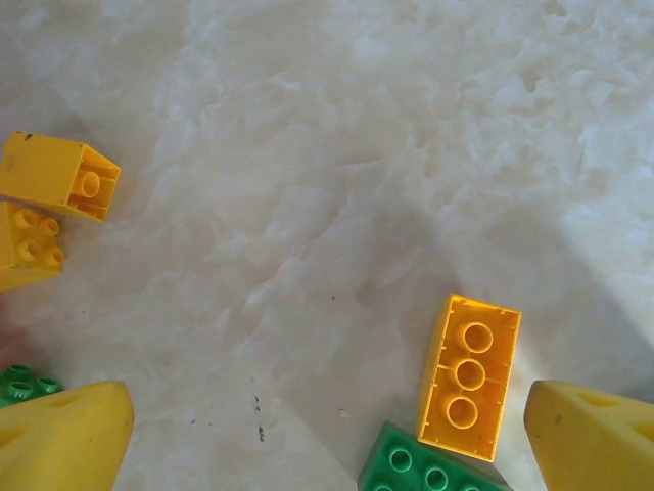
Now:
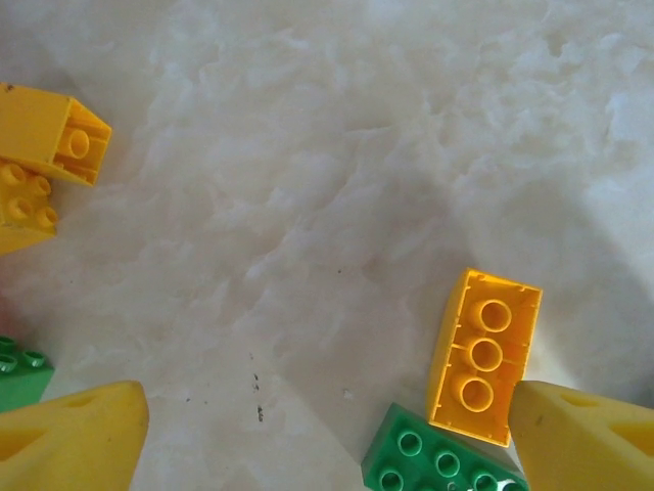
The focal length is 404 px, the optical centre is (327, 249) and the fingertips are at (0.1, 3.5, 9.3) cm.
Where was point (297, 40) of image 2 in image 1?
[291, 82]
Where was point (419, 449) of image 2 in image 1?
[409, 465]
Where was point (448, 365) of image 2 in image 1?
[434, 385]
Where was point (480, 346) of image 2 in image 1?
[465, 366]
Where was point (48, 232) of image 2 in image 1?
[54, 271]
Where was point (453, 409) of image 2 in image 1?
[440, 427]
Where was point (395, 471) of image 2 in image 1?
[387, 486]
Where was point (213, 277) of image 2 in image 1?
[215, 305]
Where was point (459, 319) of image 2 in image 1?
[444, 341]
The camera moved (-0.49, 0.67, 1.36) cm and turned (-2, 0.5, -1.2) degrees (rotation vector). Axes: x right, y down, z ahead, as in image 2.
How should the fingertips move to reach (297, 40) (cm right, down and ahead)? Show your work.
Same point in image 1: (291, 82)
Lens distortion: small
Without the rotation = (291, 82) rotated by (2, -0.5, 1.2) degrees = (291, 64)
Shift in y = 64 - 40 = 24 px
Pixels from centre = 64 - 249 = -185 px
Depth = (focal length · move down - pixels from centre · move ahead) / shift = (404 · 0.67 - (-185) · 1.36) / 24 = (270.68 - (-251.6)) / 24 = 522.28 / 24 = 21.8 cm
Right of the camera = (x - centre x) · depth / focal length = (297 - 327) · 21.8 / 404 = -1.6 cm
Down from the camera = (y - centre y) · depth / focal length = (40 - 249) · 21.8 / 404 = -11.3 cm
Offset = (right, down, depth) - fingertips = (-1.6, -11.3, 21.8) - (0.1, 3.5, 9.3) = (-1.7, -14.8, 12.5) cm
Between the fingers? no
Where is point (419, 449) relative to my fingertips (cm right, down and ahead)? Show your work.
Same point in image 1: (409, 465)
Lens distortion: small
Without the rotation = (409, 465) rotated by (2, -0.5, 1.2) degrees = (400, 448)
Shift in x = 400 - 419 = -19 px
Pixels from centre = 400 - 327 = 73 px
Depth = (focal length · move right - pixels from centre · move ahead) / shift = (404 · (-0.49) - 73 · 1.36) / (-19) = (-197.96 - 99.28) / (-19) = -297.24 / (-19) = 15.6 cm
Right of the camera = (x - centre x) · depth / focal length = (419 - 327) · 15.6 / 404 = 3.6 cm
Down from the camera = (y - centre y) · depth / focal length = (449 - 249) · 15.6 / 404 = 7.7 cm
Offset = (right, down, depth) - fingertips = (3.6, 7.7, 15.6) - (0.1, 3.5, 9.3) = (3.5, 4.2, 6.3) cm
Between the fingers? no
